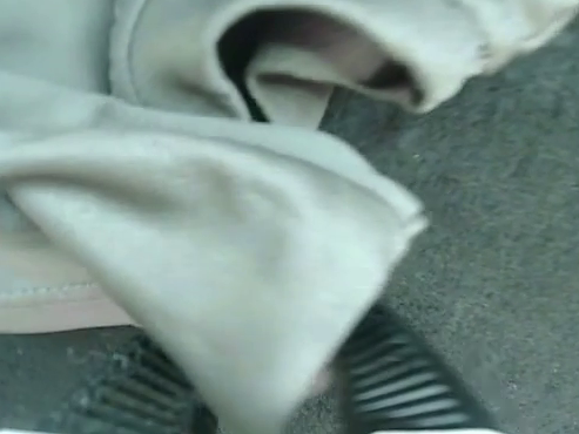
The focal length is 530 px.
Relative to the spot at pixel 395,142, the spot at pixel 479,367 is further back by 3.1 centimetres.
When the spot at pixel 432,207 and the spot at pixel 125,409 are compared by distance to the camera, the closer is the spot at pixel 125,409.
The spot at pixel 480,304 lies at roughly 14.5 centimetres from the camera.
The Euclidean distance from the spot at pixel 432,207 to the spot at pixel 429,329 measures 3.9 centimetres.
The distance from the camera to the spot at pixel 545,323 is 14.7 centimetres.
